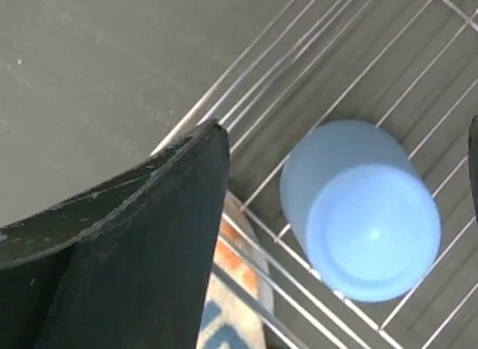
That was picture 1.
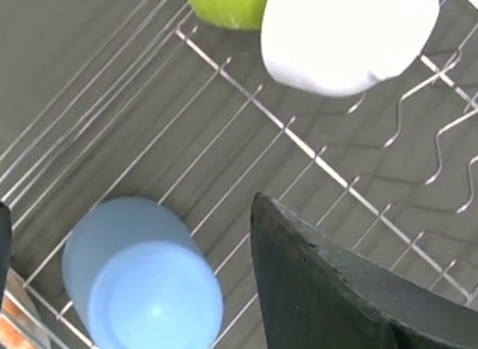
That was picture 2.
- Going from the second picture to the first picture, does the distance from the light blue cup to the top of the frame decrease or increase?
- decrease
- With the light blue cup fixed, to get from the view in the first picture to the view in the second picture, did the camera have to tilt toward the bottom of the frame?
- no
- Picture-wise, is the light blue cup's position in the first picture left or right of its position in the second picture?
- right
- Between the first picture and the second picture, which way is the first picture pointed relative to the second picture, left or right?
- left
